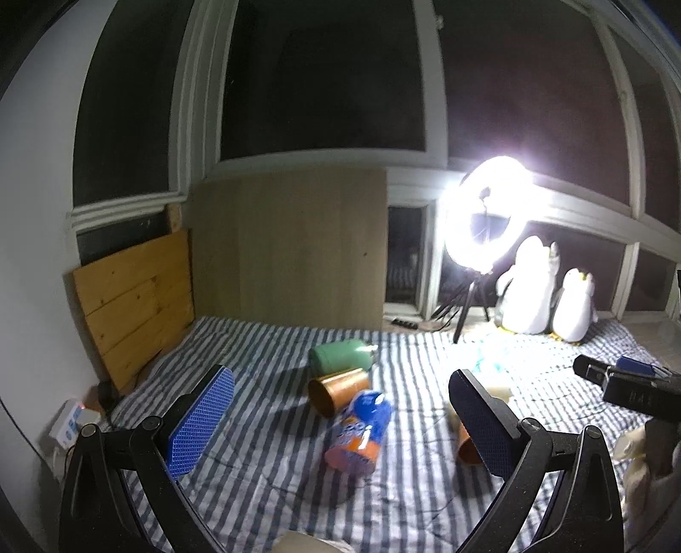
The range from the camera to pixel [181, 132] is 0.593 m.
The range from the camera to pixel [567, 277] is 0.546 m.
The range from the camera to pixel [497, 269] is 0.685 m.
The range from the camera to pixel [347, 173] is 0.601 m.
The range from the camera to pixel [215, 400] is 0.090 m.
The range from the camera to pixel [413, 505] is 0.239 m.
